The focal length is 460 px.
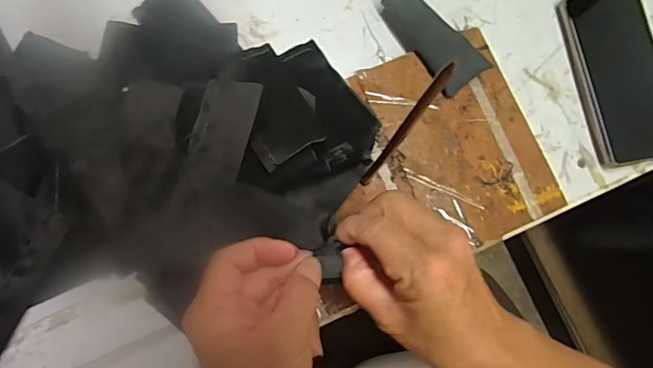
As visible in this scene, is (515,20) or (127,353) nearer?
(127,353)

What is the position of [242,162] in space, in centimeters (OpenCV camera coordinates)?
(-6.4, -1.6, 33.9)

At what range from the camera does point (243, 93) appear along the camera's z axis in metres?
0.353

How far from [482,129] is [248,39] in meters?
0.222

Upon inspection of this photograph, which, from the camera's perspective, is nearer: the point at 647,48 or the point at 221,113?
the point at 221,113

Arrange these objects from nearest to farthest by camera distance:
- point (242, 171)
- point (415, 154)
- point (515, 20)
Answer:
point (242, 171) → point (415, 154) → point (515, 20)

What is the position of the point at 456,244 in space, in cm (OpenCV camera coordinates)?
(6.7, 3.1, 23.8)

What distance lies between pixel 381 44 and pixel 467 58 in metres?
0.077

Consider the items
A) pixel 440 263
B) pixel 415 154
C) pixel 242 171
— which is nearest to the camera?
pixel 440 263

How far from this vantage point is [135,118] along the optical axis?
369 mm

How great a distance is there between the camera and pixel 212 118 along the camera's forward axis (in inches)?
14.22

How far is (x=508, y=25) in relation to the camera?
43.3cm

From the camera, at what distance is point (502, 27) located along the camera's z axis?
1.418ft

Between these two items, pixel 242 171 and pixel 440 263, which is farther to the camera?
pixel 242 171

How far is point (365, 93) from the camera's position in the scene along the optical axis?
395mm

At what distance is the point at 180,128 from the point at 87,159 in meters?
0.082

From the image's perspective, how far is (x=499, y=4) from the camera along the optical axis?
436mm

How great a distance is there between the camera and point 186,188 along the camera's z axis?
34.2 cm

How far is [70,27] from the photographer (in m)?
0.396

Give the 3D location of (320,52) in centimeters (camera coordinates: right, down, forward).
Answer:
(-0.6, -11.7, 40.9)

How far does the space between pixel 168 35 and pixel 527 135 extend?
0.329m

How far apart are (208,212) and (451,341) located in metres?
0.189

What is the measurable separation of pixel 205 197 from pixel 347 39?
7.72 inches
